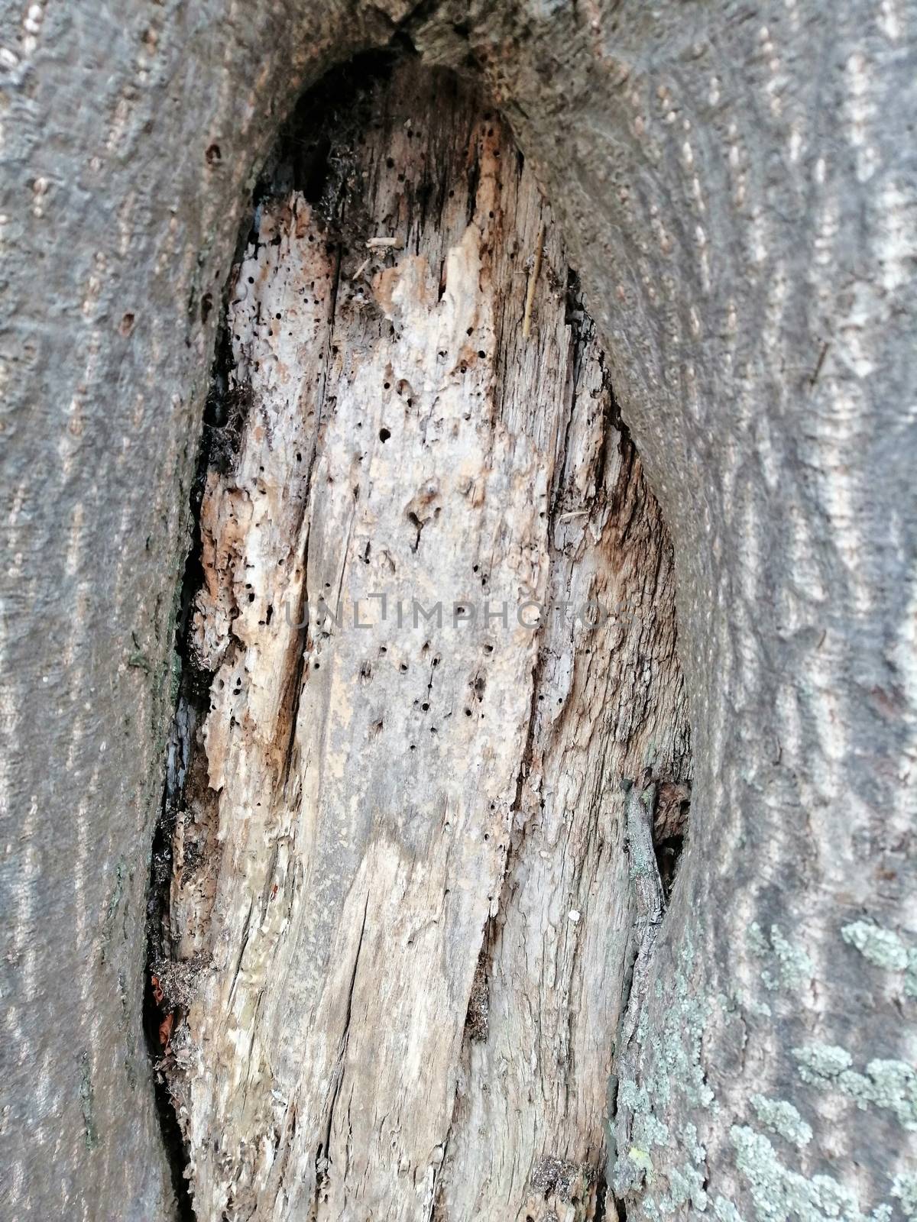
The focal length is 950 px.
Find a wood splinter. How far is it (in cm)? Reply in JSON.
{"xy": [533, 284], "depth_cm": 34.3}
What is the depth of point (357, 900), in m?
0.363
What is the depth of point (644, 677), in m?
0.373
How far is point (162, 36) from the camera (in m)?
0.260
